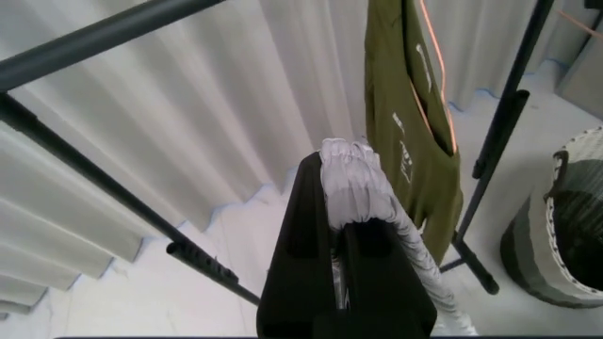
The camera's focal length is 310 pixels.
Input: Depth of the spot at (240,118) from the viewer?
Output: 1136 millimeters
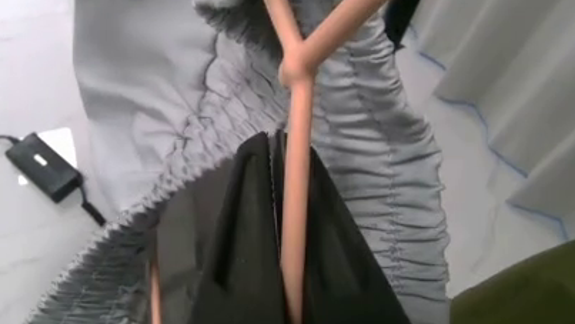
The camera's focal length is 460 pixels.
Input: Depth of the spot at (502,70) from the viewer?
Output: 1420 millimeters
